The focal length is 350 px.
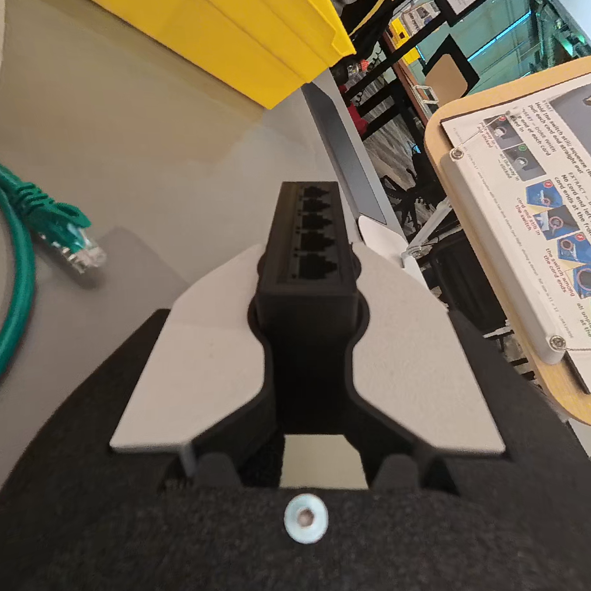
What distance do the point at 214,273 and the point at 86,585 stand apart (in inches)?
2.94

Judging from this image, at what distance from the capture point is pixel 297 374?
0.307 feet

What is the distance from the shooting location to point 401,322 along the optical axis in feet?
0.292

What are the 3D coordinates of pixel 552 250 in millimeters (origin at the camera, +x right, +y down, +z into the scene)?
(231, -42, 305)

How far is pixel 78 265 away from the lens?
146 mm

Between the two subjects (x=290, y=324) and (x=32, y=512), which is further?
(x=290, y=324)

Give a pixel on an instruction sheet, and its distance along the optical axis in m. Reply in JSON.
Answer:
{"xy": [571, 218], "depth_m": 0.309}

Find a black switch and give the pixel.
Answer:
[310,245]

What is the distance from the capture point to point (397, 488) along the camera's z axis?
0.187 feet

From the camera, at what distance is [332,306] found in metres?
0.082

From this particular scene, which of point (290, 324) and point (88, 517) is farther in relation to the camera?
point (290, 324)

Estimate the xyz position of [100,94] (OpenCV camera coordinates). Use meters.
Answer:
(-0.112, -0.117, 0.202)

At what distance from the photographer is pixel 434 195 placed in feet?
9.305

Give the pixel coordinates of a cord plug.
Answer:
(67, 231)

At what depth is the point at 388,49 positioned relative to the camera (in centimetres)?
237.1

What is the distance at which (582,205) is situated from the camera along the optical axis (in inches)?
12.18

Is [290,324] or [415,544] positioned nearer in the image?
[415,544]

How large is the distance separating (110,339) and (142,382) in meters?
0.090

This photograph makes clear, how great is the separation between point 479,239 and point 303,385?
0.293 meters
